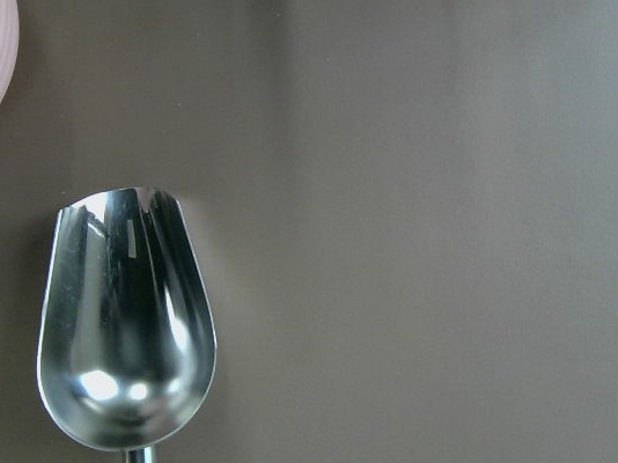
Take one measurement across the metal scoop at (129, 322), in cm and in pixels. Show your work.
Physical size ≈ 14.6 cm
Edges: (115, 449), (145, 188)
Size in the image = √((145 - 115)² + (449 - 188)²) = 263 px
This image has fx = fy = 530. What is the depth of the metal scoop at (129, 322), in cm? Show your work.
Distance = focal length · physical size / size in the image = 530 · 14.6 / 263 = 29.4 cm
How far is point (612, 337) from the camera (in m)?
0.34
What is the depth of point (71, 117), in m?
0.33
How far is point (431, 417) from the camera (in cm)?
33.8
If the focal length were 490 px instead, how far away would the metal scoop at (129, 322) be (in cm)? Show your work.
Distance = focal length · physical size / size in the image = 490 · 14.6 / 263 = 27.2 cm
